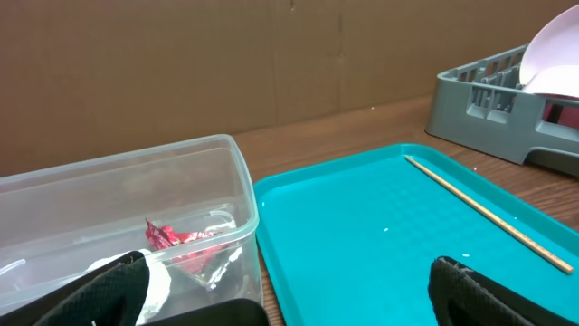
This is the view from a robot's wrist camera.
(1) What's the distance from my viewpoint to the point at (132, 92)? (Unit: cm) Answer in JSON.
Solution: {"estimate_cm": 52.0}
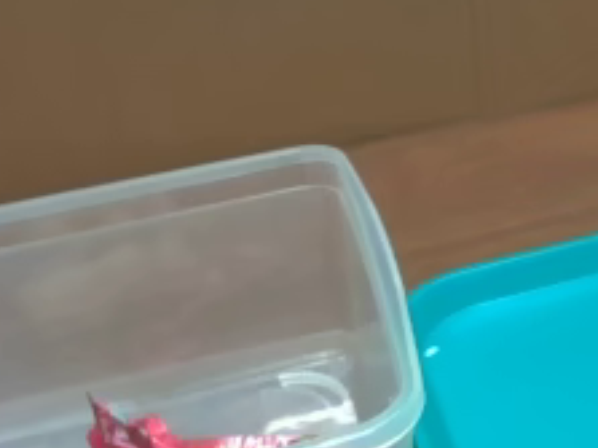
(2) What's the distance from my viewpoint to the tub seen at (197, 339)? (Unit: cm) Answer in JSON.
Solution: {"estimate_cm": 40.0}
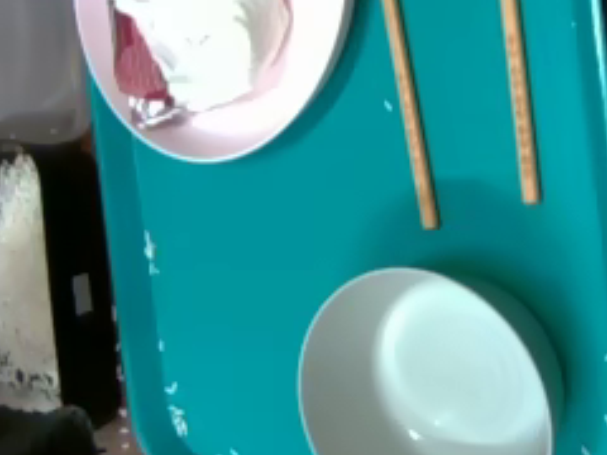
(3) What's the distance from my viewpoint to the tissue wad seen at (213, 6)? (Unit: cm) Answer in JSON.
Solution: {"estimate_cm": 39.5}
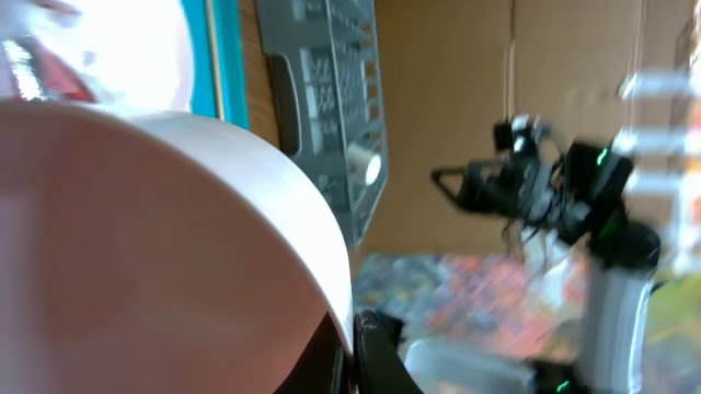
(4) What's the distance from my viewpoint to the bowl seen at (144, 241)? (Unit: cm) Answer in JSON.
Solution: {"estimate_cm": 12.9}
